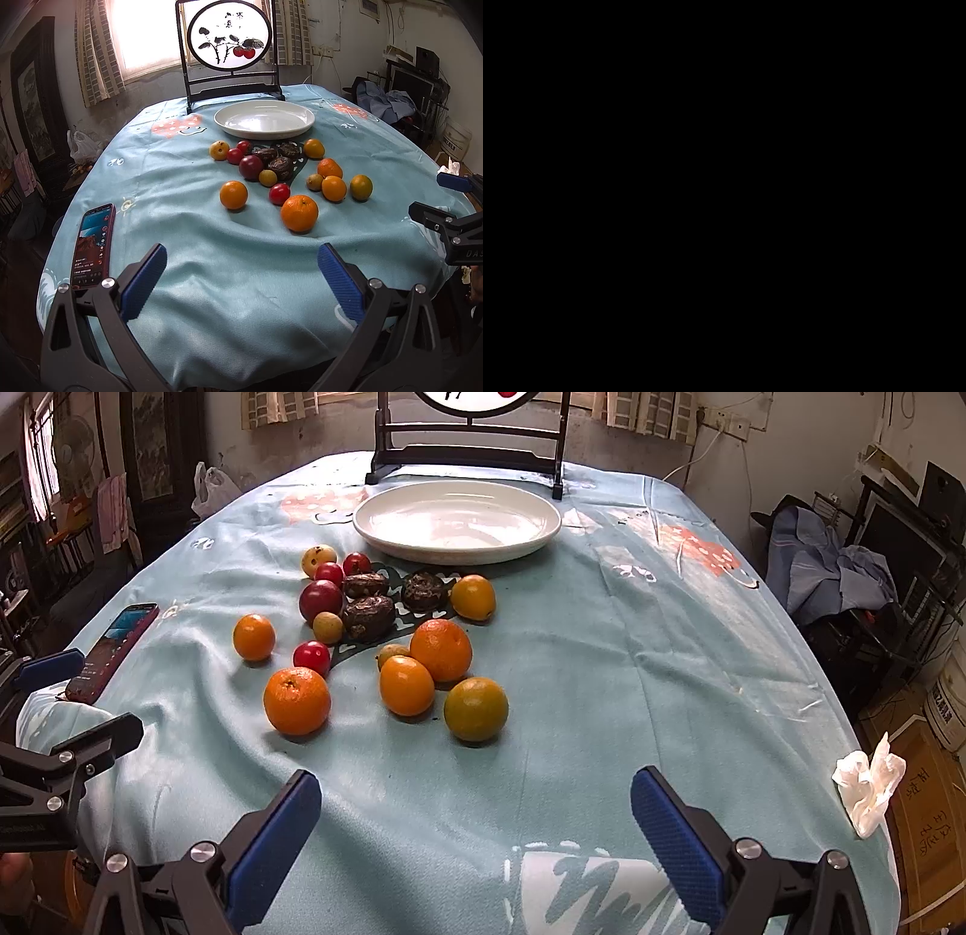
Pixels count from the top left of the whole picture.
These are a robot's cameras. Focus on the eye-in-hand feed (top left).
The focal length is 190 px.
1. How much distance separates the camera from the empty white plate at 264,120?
Roughly 46.6 centimeters.
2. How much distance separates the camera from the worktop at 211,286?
Roughly 17.3 centimeters.
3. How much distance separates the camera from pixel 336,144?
Roughly 37.0 centimeters.
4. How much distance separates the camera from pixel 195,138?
Roughly 42.4 centimeters.
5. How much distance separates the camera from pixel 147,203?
Roughly 27.5 centimeters.
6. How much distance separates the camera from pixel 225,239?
Roughly 21.4 centimeters.
